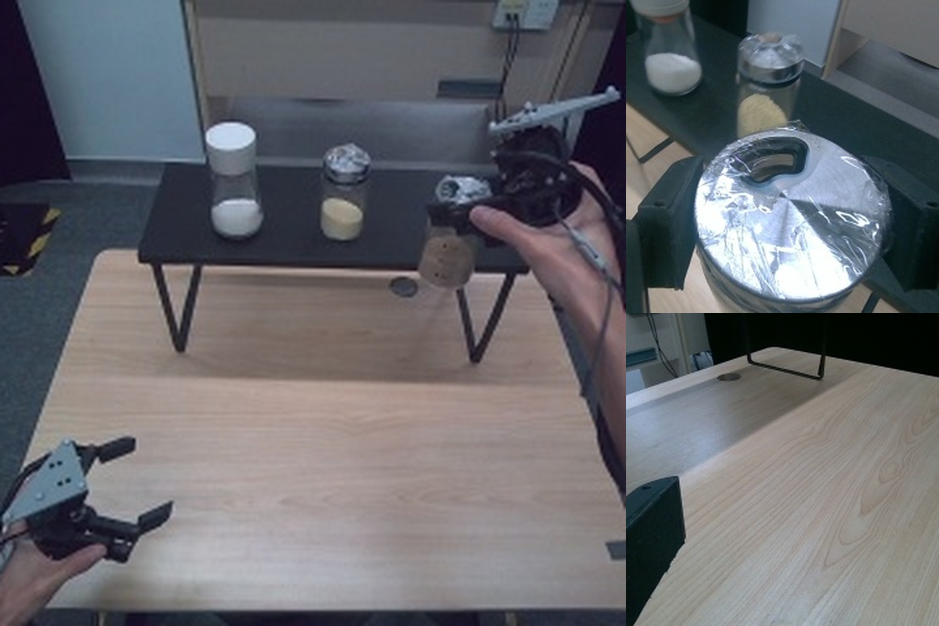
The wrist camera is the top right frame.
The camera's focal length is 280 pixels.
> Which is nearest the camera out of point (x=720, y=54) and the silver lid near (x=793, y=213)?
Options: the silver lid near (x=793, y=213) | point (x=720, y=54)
the silver lid near (x=793, y=213)
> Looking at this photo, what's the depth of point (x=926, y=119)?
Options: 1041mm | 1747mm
1747mm
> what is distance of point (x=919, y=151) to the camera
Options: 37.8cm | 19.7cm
37.8cm
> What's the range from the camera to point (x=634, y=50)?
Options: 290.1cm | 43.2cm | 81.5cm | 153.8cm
43.2cm
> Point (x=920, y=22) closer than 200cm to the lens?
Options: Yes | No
Yes
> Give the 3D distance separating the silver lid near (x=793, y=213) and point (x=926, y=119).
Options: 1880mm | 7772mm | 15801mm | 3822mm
1880mm
